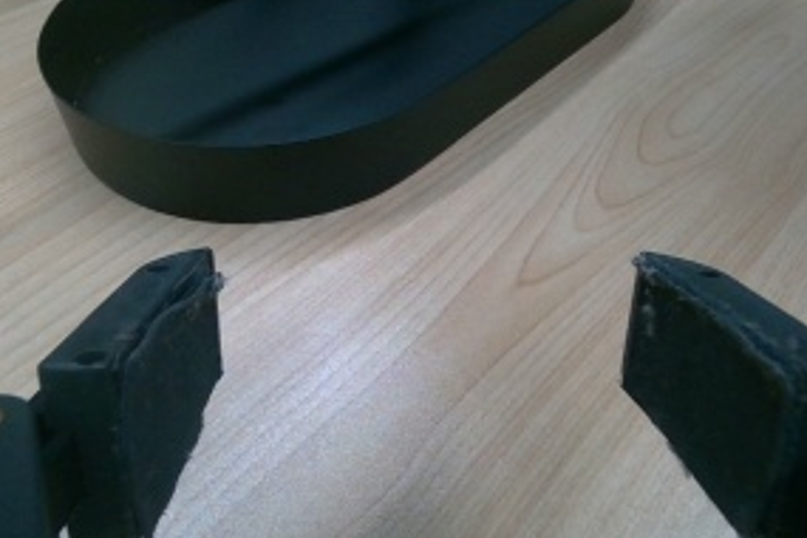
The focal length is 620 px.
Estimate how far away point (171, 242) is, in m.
0.19
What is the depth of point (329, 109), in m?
0.23
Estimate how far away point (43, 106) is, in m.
0.24
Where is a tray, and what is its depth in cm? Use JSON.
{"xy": [278, 58], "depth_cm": 25.5}
